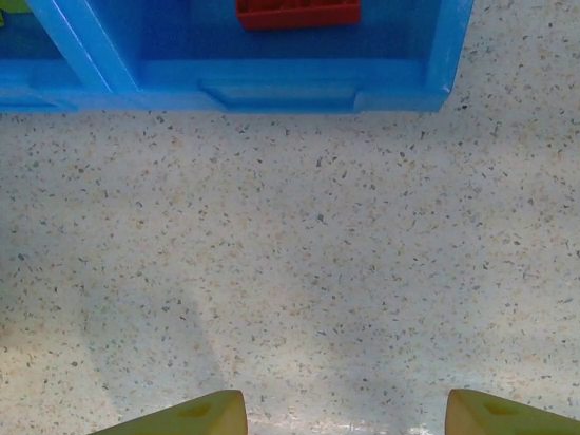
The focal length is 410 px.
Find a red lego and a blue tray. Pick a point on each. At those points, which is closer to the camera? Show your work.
Red lego: at (258, 20), depth ≈ 21.6 cm
Blue tray: at (139, 53), depth ≈ 18.5 cm
Compare the depths: 18.5 < 21.6
Answer: blue tray
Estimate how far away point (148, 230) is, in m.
0.248
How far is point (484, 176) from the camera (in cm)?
23.3
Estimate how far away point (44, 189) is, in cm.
25.0
